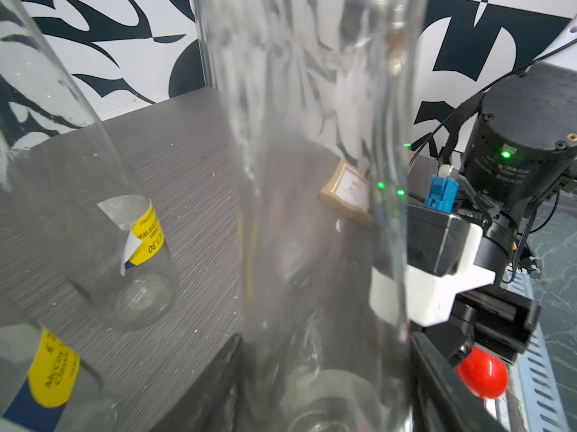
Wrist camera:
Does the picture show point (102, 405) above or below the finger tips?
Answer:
In the picture, point (102, 405) is below the finger tips.
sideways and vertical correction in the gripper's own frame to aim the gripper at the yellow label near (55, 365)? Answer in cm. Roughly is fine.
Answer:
Shift 15 cm left and 5 cm down.
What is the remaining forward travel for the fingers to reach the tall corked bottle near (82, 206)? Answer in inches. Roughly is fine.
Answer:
Estimated 4 in.
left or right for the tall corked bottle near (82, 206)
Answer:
Left, as far as I can tell.
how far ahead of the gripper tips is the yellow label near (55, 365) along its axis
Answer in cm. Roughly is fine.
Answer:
I'd say 3 cm.
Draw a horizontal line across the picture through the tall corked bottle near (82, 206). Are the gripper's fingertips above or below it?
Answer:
The gripper's fingertips appear below the tall corked bottle near (82, 206) in the picture.
